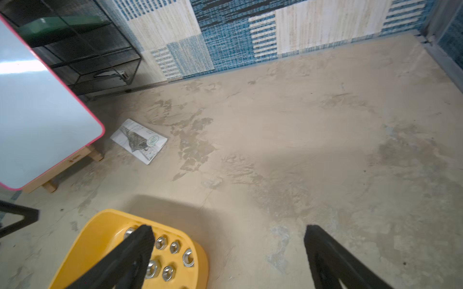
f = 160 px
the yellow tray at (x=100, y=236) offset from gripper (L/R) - 25.2 cm to the left
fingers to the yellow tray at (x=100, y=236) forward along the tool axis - 14.3 cm
